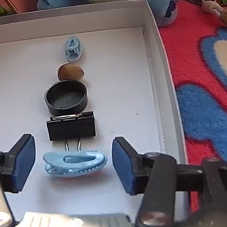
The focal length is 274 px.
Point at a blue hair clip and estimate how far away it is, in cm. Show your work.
Pixel: (74, 163)
Edges: (44, 164), (106, 162)
Apparent size = sqrt((106 - 44)^2 + (164 - 162)^2) = 62 px
Actual size ≈ 3.9 cm
Distance from the camera = focal length * actual size / apparent size = 274 * 3.9 / 62 = 17.2 cm
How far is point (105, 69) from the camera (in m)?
0.24
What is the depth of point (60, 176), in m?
0.16
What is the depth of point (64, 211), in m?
0.15
